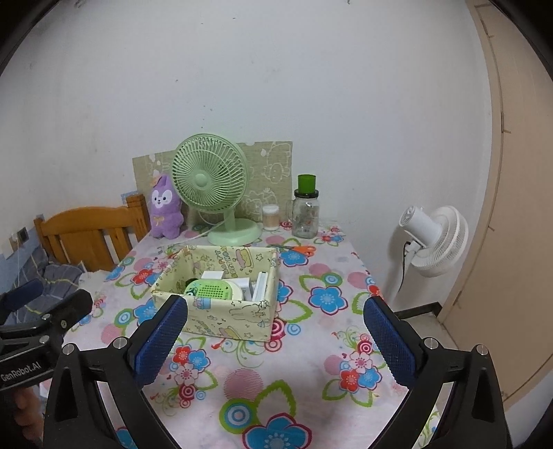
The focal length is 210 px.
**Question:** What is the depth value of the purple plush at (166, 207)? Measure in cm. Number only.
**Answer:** 63.0

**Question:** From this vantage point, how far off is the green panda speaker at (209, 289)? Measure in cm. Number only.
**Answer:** 35.5

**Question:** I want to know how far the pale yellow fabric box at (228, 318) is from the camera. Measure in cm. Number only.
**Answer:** 29.5

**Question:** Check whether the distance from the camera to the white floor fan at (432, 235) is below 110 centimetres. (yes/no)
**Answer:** Yes

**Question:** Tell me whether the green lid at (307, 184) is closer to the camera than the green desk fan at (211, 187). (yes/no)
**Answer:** No

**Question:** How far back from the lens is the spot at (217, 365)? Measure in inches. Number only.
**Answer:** 11.0

